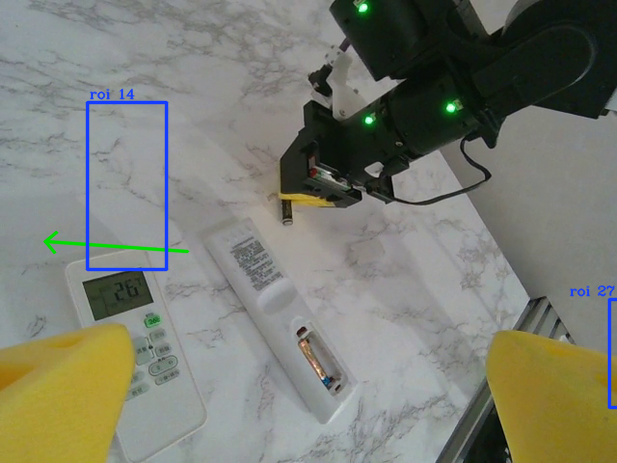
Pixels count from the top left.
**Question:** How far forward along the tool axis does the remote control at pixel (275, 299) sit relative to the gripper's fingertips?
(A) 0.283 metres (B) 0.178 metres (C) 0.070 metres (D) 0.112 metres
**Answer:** (B)

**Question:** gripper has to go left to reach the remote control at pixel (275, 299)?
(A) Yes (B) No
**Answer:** (A)

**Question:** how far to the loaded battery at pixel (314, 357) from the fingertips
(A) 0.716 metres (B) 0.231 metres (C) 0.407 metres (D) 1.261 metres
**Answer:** (B)

